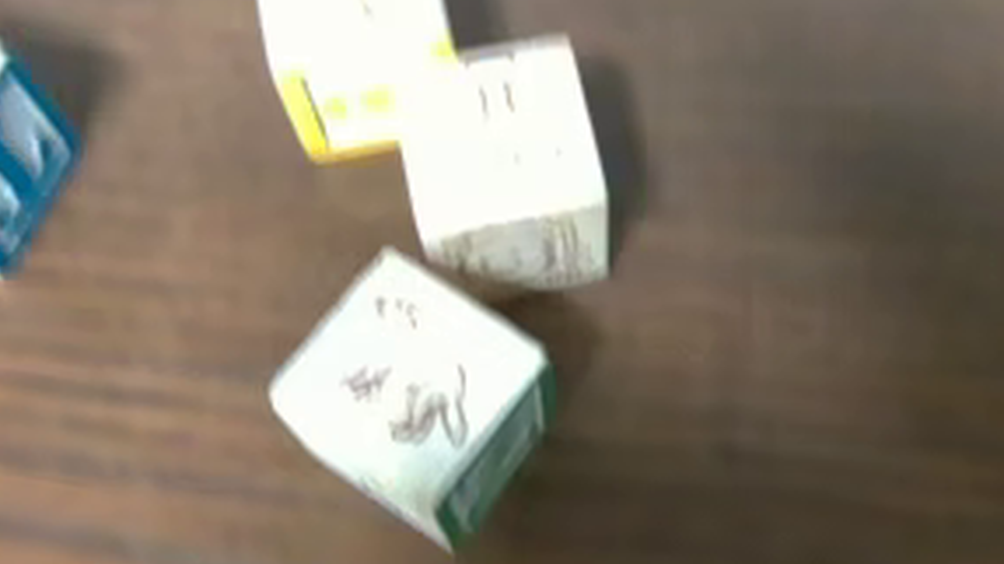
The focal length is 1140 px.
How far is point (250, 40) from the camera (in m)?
0.218
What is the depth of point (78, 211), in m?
0.205
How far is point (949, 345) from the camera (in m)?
0.204
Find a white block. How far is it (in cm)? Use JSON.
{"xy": [411, 397], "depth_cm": 16.6}
